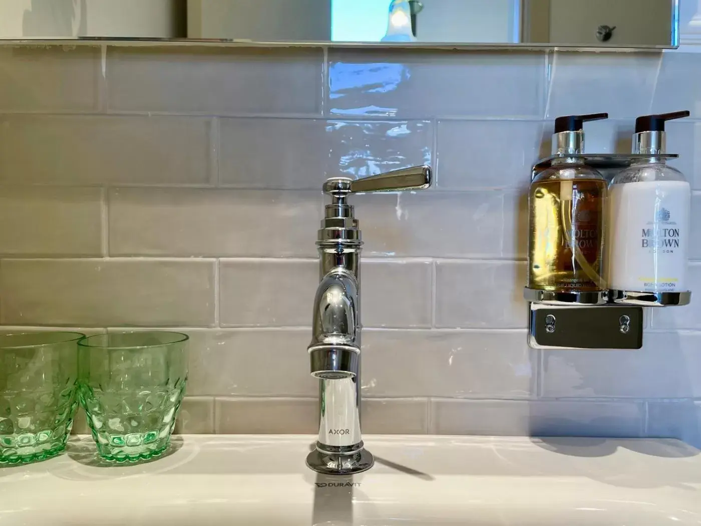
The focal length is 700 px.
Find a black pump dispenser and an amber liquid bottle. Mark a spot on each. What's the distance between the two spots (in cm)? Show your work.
Black pump dispenser: at (653, 133), depth ≈ 62.1 cm
Amber liquid bottle: at (567, 217), depth ≈ 61.9 cm
Offset across the image ≈ 10.7 cm
Depth offset = 62.1 - 61.9 = 0.2 cm
Distance = sqrt(offset across the image^2 + depth offset^2) = sqrt(10.7^2 + 0.2^2) = 10.7 cm
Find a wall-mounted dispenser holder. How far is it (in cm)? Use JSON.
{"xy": [597, 306], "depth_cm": 64.6}
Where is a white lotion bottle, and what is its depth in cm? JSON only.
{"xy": [649, 217], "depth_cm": 60.2}
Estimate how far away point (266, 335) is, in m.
0.668
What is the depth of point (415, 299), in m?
0.665
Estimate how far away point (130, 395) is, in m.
0.606
